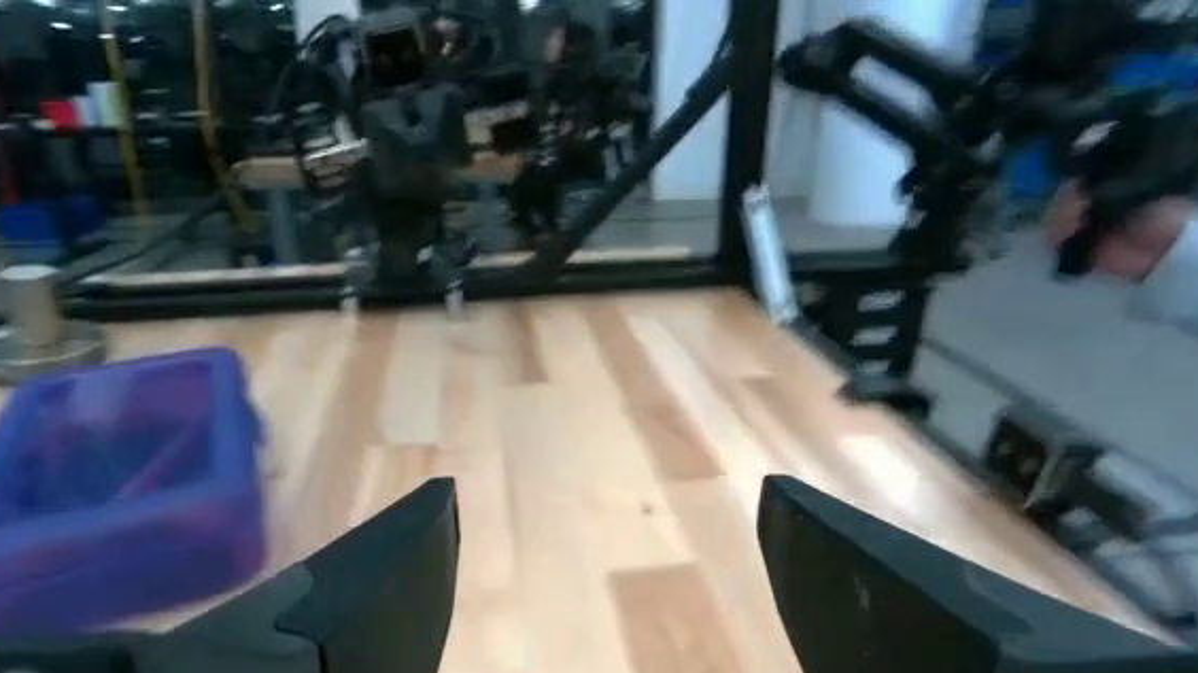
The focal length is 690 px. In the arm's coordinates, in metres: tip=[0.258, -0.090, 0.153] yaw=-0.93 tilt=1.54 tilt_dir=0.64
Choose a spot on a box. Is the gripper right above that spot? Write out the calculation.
Box: pixel (105, 478)
Spot straight below the gripper: below the picture
Gap right in the picture ≈ -0.280 m
Gap up in the picture ≈ 0.266 m
Picture right, in the arm's axes = (cos(yaw), sin(yaw)) = (cos(-0.93), sin(-0.93)) = (0.598, -0.802)
Picture up, in the arm's axes = (-sin(yaw), cos(yaw)) = (0.802, 0.598)
Move = gap right · picture right + gap up · picture up = -0.280 · (0.598, -0.802) + 0.266 · (0.802, 0.598) = (0.046, 0.384) m
New position = tip + move = (0.258, -0.090) + (0.046, 0.384) = (0.304, 0.294) m
Distance to move = √(0.046² + 0.384²) = 0.387 m
Lined up (within 0.02 m)? 0.387 ≥ 0.02, so no
